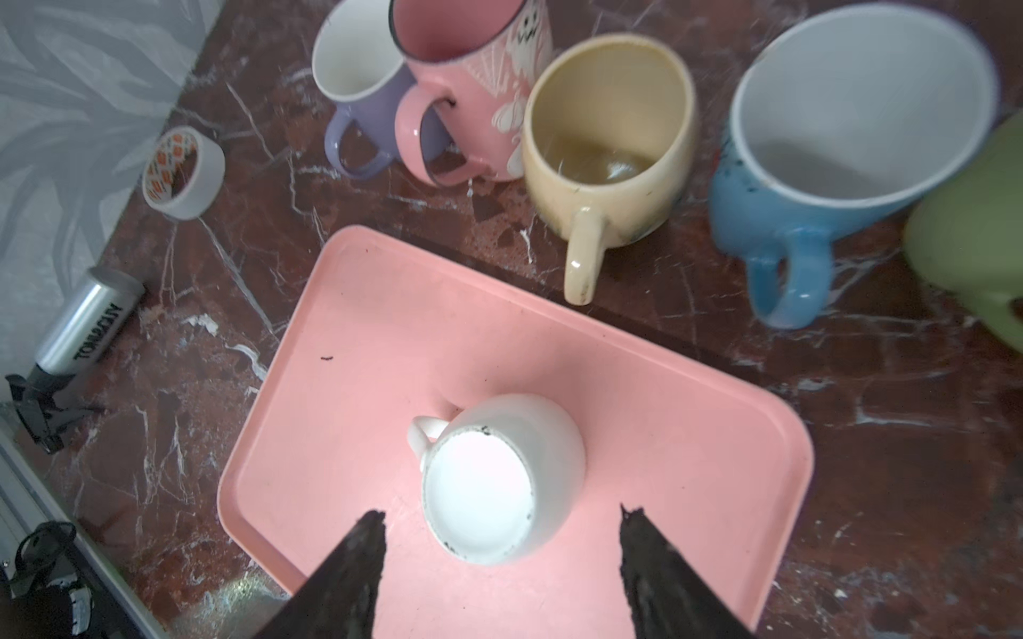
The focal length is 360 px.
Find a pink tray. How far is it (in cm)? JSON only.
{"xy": [410, 336], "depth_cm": 29.6}
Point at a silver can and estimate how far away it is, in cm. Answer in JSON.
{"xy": [101, 302], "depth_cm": 37.2}
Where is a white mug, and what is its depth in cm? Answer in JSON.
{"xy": [502, 460], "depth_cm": 15.5}
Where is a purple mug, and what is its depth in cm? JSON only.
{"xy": [360, 72], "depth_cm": 28.7}
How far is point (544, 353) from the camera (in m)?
0.261
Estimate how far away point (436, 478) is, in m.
0.163
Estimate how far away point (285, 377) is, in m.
0.325
